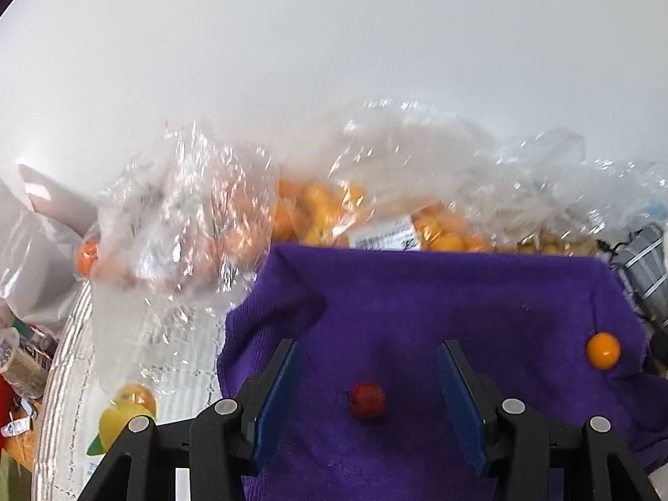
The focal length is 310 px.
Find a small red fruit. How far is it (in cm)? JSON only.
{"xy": [368, 399], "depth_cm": 17.1}
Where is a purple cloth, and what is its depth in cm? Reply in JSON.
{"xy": [425, 316], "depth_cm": 24.0}
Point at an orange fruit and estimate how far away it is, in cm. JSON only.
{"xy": [603, 350], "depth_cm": 20.1}
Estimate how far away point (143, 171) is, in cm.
19.8
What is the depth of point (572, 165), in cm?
25.6
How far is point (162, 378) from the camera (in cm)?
17.8
